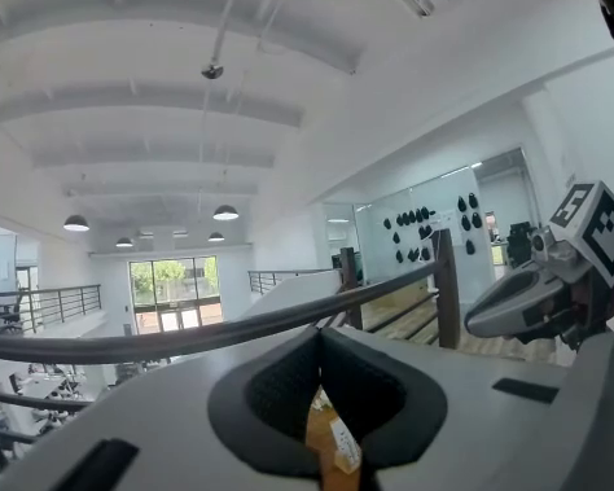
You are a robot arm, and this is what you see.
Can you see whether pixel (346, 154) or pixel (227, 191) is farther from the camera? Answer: pixel (227, 191)
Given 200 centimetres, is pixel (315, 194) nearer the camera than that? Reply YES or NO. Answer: NO
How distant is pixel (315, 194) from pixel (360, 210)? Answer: about 176 centimetres
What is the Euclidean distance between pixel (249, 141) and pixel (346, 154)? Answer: about 233 centimetres
